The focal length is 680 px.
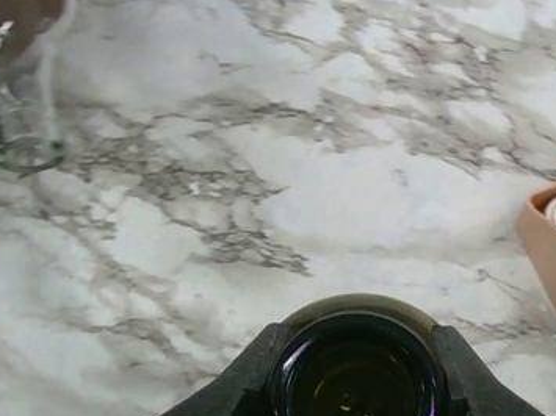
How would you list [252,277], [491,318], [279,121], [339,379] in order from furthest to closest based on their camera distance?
[279,121] → [252,277] → [491,318] → [339,379]

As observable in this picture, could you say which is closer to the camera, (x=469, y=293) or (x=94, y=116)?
(x=469, y=293)

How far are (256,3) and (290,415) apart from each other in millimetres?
401

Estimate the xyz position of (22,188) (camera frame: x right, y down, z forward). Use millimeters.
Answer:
(-156, -11, 457)

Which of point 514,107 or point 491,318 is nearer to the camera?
point 491,318

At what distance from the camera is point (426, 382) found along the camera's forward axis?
117mm

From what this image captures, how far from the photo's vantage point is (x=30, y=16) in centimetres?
32.5

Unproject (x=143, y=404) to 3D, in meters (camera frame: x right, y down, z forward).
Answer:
(-0.075, 0.113, 0.399)

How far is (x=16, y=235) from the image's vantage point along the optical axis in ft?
1.467

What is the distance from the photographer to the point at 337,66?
1.489 ft

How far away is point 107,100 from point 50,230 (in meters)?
0.092

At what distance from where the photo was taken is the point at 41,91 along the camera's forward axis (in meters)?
0.312

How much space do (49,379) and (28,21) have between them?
203 mm

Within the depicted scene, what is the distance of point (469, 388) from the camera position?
0.322ft

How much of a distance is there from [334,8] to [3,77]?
0.235 metres

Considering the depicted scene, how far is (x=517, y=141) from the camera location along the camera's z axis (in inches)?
16.42

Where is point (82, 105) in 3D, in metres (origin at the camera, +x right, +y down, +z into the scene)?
(-0.124, -0.065, 0.471)

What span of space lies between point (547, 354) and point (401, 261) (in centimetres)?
10.1

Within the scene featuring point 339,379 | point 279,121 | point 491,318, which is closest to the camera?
point 339,379

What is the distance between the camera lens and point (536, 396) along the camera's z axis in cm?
36.4

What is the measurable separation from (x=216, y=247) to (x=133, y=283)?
5.3 centimetres

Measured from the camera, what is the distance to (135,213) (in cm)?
44.0

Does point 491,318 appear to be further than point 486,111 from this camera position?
No
